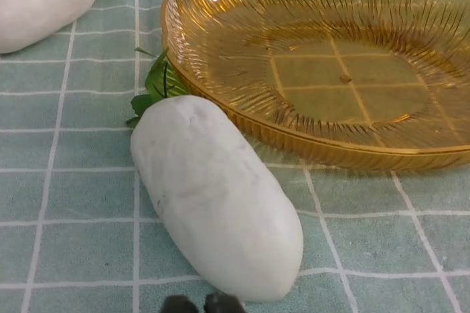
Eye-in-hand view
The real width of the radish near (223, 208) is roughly 5.1 centimetres.
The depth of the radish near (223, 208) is 24.7 centimetres.
